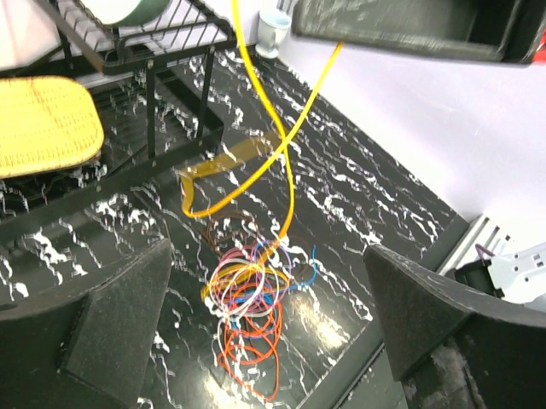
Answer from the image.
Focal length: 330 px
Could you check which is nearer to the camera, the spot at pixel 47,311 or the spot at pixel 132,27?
The spot at pixel 47,311 is closer.

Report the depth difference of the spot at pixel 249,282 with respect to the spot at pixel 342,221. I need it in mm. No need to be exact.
Something like -124 millimeters.

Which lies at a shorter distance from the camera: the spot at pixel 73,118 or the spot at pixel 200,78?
That would be the spot at pixel 73,118.

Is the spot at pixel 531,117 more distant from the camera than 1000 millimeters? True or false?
False

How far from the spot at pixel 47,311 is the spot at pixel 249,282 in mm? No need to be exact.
482 millimeters

